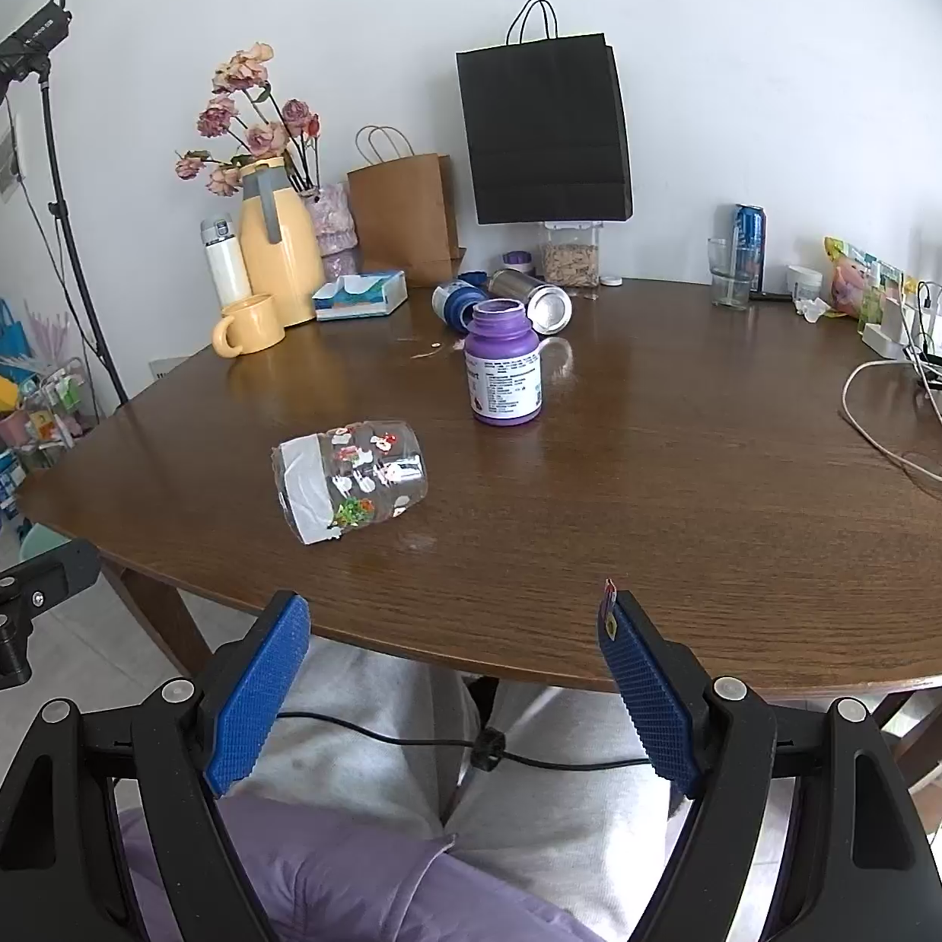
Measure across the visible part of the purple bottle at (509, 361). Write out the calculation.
True size: about 5.9 cm
Edges: (467, 364), (539, 359)
Size in the image = sqrt((539 - 467)^2 + (364 - 359)^2) = 72 px
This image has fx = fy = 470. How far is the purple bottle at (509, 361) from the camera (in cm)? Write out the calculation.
Depth = focal length * true size / size in the image = 470 * 5.9 / 72 = 38.5 cm
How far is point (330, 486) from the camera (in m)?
0.28
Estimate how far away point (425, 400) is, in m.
0.46
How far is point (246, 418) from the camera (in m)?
0.48
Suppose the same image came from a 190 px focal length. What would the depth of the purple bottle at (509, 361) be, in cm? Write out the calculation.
Depth = focal length * true size / size in the image = 190 * 5.9 / 72 = 15.6 cm
